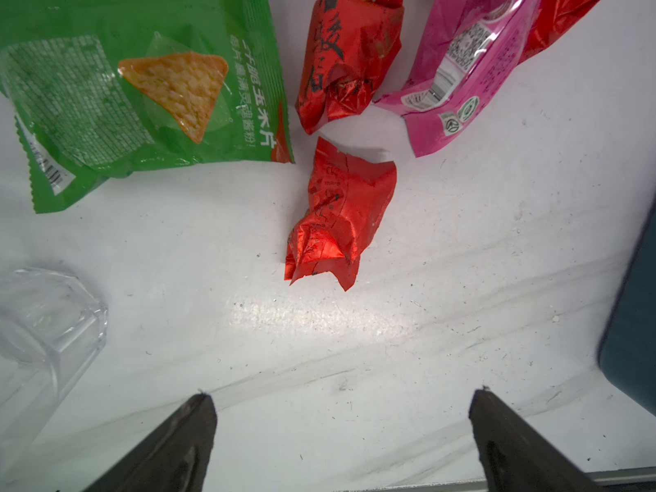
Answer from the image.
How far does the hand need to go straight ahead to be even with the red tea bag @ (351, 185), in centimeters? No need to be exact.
9 centimeters.

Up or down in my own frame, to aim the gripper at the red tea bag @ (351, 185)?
Up.

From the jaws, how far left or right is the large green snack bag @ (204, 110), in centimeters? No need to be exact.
6 centimeters left.

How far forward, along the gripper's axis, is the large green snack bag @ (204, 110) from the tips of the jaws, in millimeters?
87 millimeters.

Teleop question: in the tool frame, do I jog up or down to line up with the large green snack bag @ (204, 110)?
Up.

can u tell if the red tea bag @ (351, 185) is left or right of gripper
Right.

